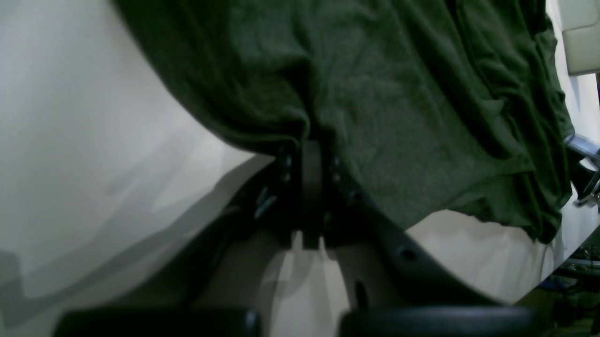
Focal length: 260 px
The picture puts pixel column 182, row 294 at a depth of 5 cm.
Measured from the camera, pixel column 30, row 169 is 8 cm away.
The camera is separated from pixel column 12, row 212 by 7 cm.
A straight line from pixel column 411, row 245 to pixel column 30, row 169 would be 11 cm long.
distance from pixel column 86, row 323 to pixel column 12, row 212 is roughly 6 cm
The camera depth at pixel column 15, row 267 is 7 cm.
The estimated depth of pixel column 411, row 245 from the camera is 6 cm.
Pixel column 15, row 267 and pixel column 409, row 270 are 11 cm apart.
